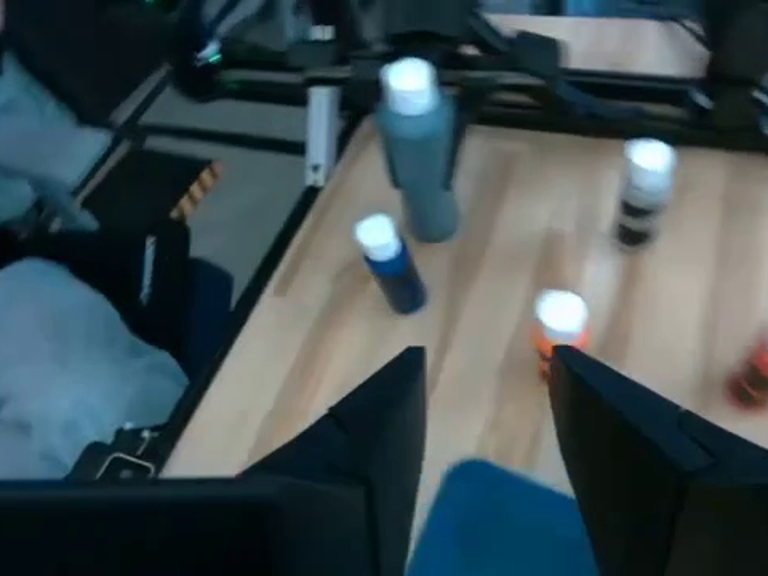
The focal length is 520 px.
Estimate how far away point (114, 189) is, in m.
1.922
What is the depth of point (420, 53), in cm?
35.7
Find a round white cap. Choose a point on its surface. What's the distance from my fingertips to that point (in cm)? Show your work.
Where the fingertips would meet: at (501, 372), depth ~ 10.9 cm
Round white cap: at (408, 74), depth ~ 33.8 cm
Forward = object depth - fingertip depth = 33.8 - 10.9 = 22.9 cm
Right of the fingertips ~ -3.8 cm
Down from the fingertips ~ -15.5 cm
Distance = sqrt(forward**2 + right**2 + down**2) = sqrt(22.9**2 + (-3.8)**2 + (-15.5)**2) = 27.9 cm
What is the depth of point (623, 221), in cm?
40.0
